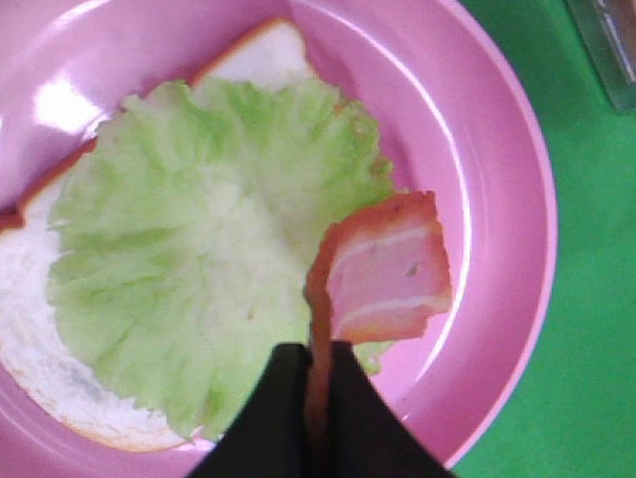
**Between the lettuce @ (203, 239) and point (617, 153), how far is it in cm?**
15.7

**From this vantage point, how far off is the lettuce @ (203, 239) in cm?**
18.6

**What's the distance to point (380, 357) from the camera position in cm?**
23.2

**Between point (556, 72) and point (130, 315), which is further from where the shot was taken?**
point (556, 72)

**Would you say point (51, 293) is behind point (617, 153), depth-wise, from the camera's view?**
No.

